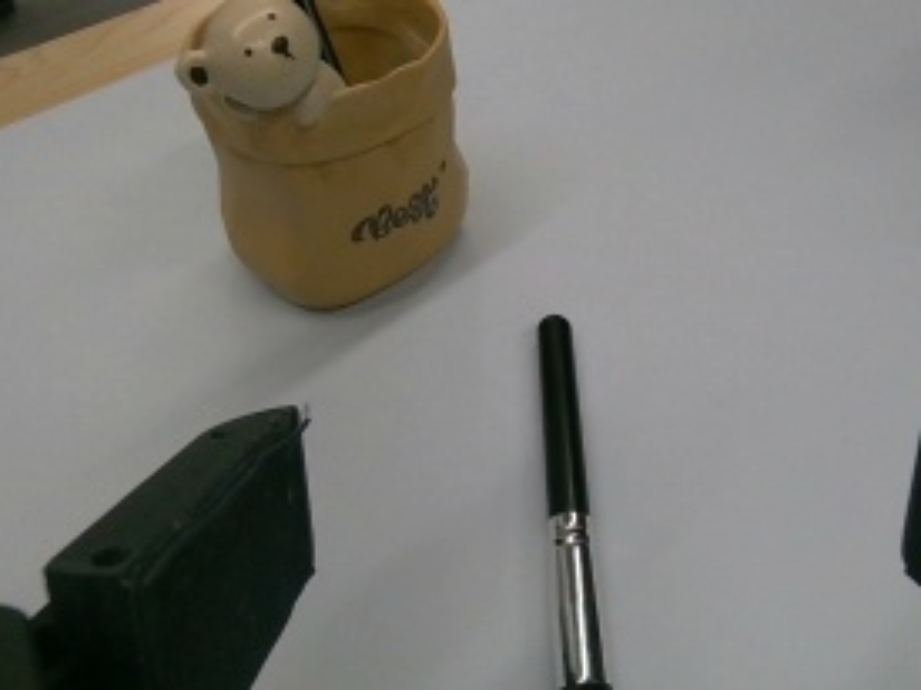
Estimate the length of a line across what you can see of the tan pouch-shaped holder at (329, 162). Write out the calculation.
Actual span ≈ 7.0 cm
Opposite edges: (219, 162), (452, 135)
Span in pixels = √((452 − 219)² + (162 − 135)²) = 235 px
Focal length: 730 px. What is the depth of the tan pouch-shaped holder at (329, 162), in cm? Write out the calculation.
Depth = focal length × actual span / span in pixels = 730 × 7.0 / 235 = 21.7 cm
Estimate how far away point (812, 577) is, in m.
0.201
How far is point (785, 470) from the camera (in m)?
0.220
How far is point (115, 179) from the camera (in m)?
0.290
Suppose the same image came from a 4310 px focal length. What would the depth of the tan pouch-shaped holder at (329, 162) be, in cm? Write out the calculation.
Depth = focal length × actual span / span in pixels = 4310 × 7.0 / 235 = 128.4 cm
